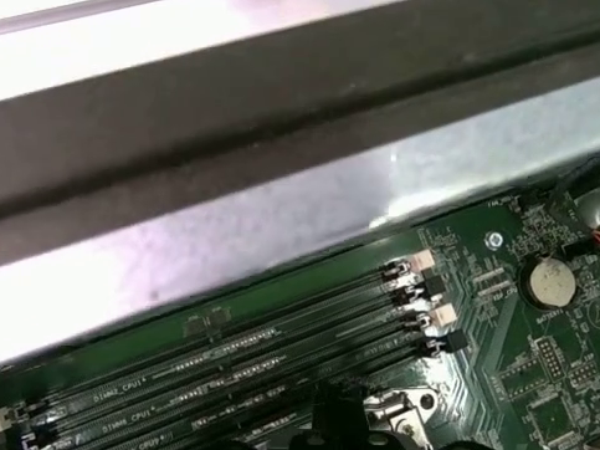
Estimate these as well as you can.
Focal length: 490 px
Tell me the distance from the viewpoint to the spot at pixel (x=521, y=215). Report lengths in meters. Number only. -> 0.21
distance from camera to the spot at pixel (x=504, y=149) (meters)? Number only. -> 0.04
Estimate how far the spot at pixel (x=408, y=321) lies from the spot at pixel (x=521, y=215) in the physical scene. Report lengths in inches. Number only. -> 3
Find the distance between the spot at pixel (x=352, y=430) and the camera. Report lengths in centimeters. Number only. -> 11
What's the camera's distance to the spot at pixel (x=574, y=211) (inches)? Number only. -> 8
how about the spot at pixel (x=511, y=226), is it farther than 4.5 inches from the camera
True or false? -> True.
